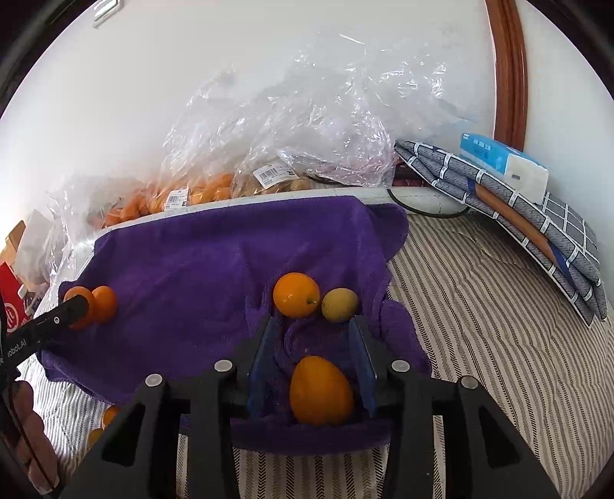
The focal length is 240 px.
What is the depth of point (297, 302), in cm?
14.9
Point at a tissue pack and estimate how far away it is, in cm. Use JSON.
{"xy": [503, 165], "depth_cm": 20.4}
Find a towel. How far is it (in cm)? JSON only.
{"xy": [200, 261], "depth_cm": 22.0}
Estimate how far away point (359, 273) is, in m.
0.169
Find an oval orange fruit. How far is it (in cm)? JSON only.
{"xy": [321, 390], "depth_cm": 10.0}
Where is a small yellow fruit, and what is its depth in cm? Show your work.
Pixel: (340, 304)
Edge pixels: (321, 305), (358, 305)
Apparent span = 358 − 321 = 37 px
True span ≈ 2.5 cm
Depth = focal length × true span ÷ apparent span = 240 × 2.5 ÷ 37 = 16.2 cm
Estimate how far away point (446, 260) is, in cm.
20.0
